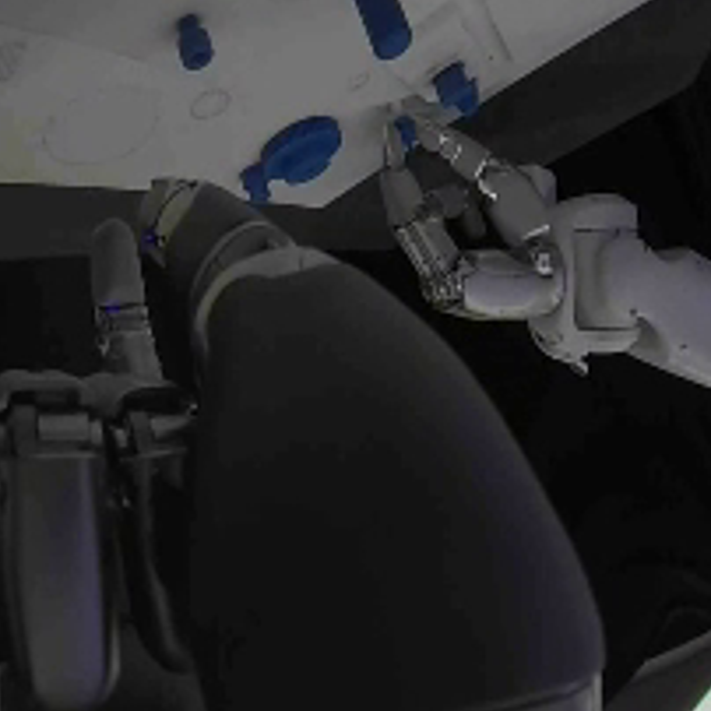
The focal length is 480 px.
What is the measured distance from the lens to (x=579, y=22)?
0.313 meters

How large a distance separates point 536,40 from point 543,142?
0.335 metres

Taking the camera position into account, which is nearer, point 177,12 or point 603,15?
point 177,12

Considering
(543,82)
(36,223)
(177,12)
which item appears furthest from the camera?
(543,82)

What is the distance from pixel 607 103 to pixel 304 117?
1.586ft

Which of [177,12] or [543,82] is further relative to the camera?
[543,82]

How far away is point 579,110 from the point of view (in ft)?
1.803

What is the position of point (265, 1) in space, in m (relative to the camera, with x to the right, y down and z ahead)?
(-0.031, -0.114, 0.168)

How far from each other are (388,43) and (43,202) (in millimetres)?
224

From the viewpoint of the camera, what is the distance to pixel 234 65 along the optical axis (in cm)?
20.6

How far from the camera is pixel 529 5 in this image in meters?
0.264

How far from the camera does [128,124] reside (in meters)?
0.217

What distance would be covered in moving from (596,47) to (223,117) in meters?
0.350

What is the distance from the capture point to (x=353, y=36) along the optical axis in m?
0.232

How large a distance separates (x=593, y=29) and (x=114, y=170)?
376mm

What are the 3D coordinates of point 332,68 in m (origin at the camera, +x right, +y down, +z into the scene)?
(-0.009, -0.132, 0.257)

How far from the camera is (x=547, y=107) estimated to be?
0.495m

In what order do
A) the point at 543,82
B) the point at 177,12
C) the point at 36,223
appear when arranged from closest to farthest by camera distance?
the point at 177,12 → the point at 36,223 → the point at 543,82

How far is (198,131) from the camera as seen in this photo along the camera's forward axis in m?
0.260

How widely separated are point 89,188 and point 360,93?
0.186 m

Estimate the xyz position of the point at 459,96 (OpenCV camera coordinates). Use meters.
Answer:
(0.076, -0.138, 0.307)

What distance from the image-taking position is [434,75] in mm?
306
